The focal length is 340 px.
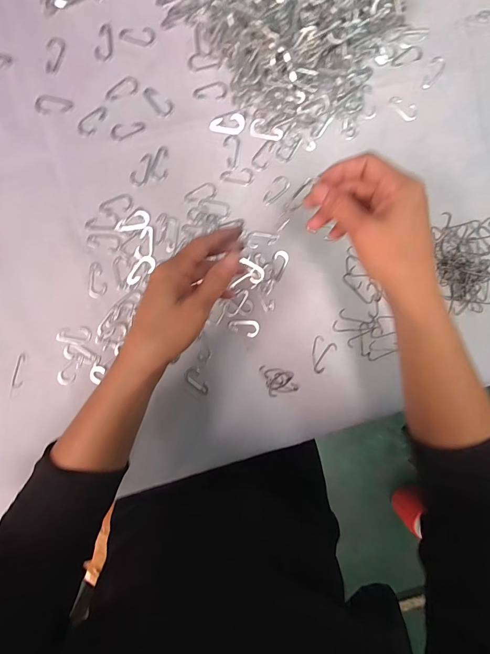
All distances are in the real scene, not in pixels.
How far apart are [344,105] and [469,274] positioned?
0.248 meters

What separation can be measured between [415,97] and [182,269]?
358 millimetres

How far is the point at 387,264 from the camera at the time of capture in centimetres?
24.2

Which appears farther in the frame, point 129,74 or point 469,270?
point 469,270

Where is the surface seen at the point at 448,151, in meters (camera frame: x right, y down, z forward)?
(0.241, -0.208, 0.400)

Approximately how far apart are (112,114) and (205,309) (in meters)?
0.276

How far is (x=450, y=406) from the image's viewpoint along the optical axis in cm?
26.6

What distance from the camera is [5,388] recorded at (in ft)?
1.268

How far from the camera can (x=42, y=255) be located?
37.6cm

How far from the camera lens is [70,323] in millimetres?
385

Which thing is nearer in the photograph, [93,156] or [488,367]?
[93,156]

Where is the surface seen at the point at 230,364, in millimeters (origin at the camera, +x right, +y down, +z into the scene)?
(-18, 44, 406)

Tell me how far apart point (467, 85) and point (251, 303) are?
14.06 inches

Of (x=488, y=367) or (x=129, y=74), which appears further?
(x=488, y=367)

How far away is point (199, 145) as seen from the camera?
0.384m

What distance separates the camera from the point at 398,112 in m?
0.397

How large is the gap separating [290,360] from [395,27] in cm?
39.9

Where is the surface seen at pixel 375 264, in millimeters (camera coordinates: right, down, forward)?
(96, -45, 247)

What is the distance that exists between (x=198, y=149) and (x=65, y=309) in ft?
0.776

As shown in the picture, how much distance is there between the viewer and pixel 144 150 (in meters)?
0.378

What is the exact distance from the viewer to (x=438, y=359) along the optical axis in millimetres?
254
